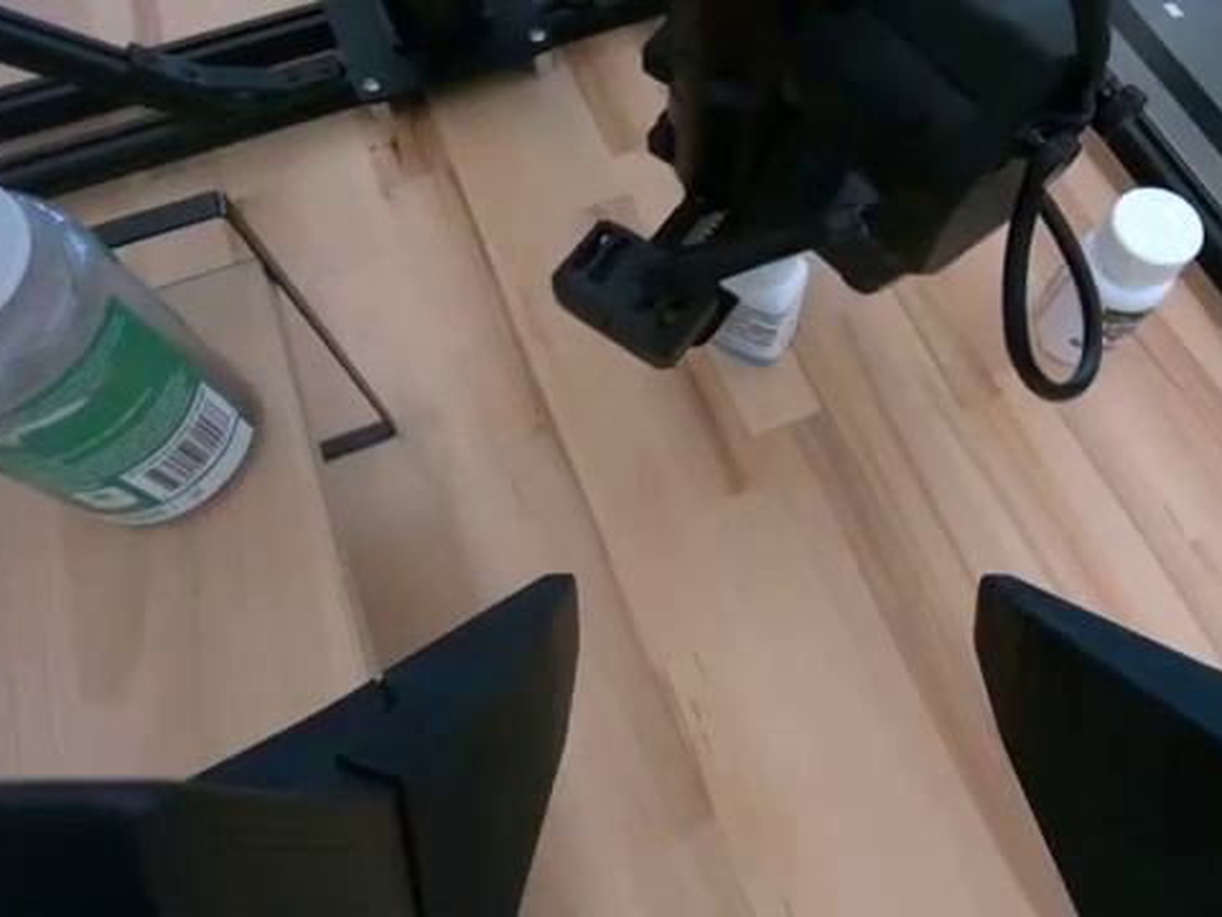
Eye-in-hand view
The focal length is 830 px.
hey, quick one: which side does the white cap seen at (x=1149, y=238) need to scoot toward to be centred horizontally in the picture?
a. right
b. left
b.
Is the white cap seen at (x=1149, y=238) over 3 inches across?
a. No
b. Yes
a.
For a robot that picked up the bottle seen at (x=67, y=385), which way would it carry it to reach the white cap seen at (x=1149, y=238), left or right in the frame?
a. left
b. right
b.
Which direction in the image, down or up, should the bottle be moved toward the white cap seen at (x=1149, y=238)?
a. down
b. up
b.
